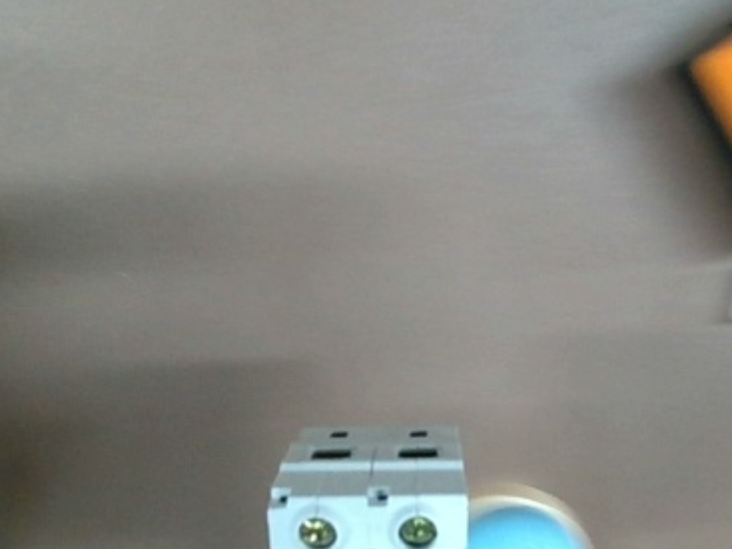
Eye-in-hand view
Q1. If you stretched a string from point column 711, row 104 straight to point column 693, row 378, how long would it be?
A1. Approx. 0.102 metres

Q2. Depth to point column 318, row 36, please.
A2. Approx. 0.272 metres

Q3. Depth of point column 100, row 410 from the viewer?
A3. Approx. 0.300 metres

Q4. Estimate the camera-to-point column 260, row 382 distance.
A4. Approx. 0.295 metres

